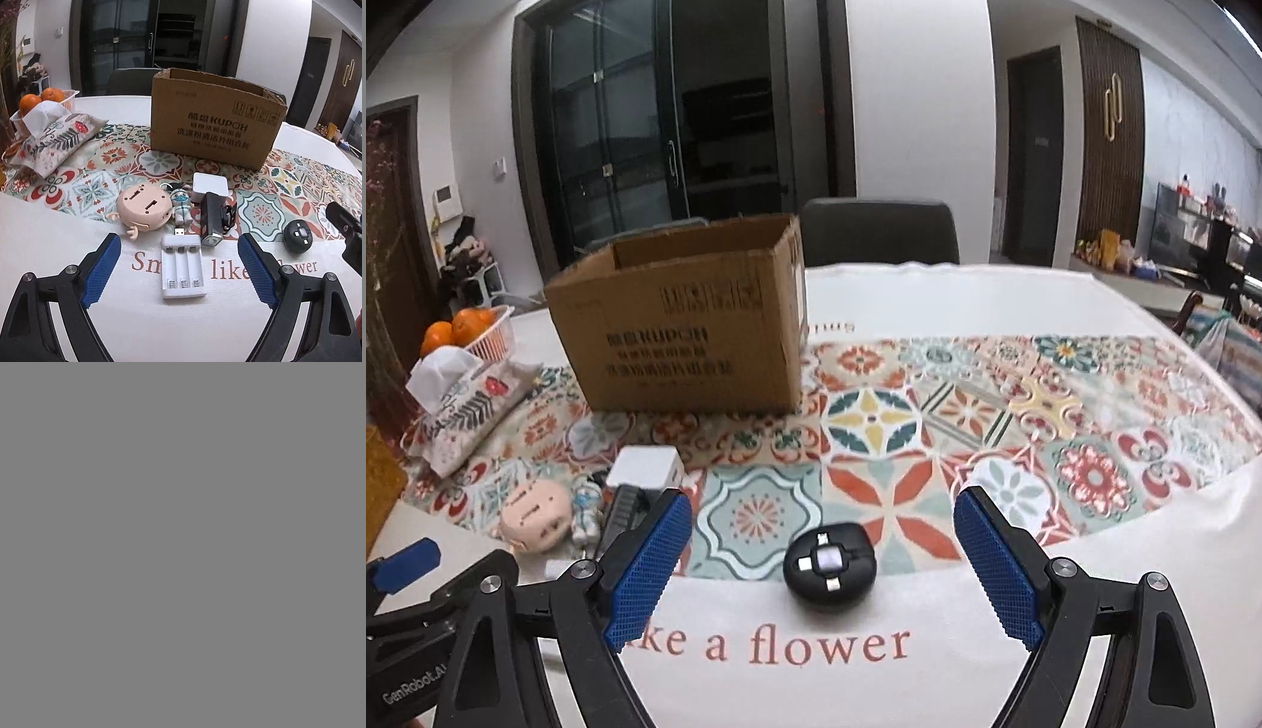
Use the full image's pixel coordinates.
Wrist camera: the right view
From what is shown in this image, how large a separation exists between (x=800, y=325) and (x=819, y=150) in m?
1.408

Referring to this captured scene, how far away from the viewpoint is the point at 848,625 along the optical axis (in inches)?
6.59

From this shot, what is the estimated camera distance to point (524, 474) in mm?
273

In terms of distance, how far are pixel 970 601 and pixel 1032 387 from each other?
24.3cm

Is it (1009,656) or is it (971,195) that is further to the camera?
(971,195)

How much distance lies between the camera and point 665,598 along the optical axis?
0.183 meters

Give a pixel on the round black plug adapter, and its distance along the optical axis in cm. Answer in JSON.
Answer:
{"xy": [828, 568], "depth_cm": 17.5}

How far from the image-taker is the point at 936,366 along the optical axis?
0.380 m

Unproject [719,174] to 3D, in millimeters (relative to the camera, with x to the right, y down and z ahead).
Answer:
(-704, -1433, 2451)

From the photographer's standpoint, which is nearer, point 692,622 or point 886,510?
point 692,622

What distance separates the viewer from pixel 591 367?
315 mm

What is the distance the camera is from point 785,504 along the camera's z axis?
24.5cm

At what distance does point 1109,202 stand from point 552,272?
11.693 feet

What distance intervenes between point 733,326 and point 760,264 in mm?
55

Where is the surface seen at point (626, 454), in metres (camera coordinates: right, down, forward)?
(-0.151, 0.070, 0.265)

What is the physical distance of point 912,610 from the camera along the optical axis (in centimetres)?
17.1

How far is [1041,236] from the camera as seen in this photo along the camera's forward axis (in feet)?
8.518

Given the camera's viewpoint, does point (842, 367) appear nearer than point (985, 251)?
Yes
